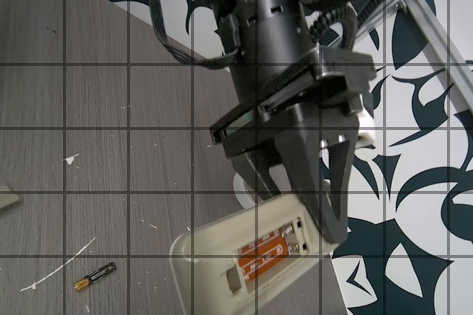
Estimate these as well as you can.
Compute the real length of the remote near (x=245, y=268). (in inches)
3.5 in
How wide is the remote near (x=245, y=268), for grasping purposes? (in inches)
2.0 in
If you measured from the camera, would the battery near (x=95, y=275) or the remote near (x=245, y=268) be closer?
the remote
